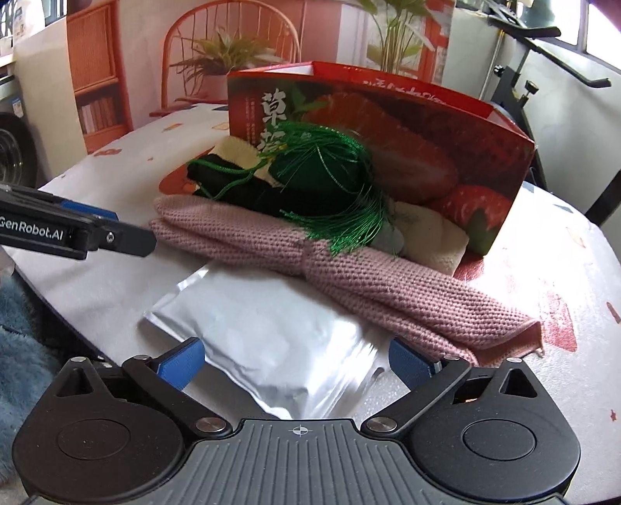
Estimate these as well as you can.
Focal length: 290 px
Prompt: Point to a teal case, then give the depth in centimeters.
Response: This image doesn't seem to have a teal case in it.

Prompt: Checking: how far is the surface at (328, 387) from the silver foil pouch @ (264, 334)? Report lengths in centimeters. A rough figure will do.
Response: Roughly 5 centimeters

